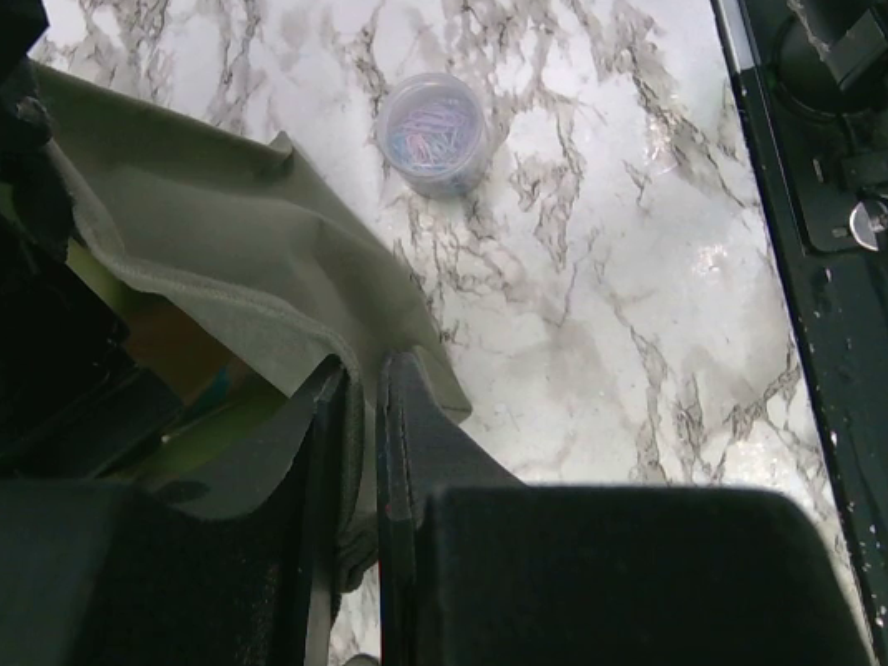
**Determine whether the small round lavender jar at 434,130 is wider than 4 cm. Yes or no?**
Yes

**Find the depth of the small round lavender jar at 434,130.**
It's 0.358 m away.

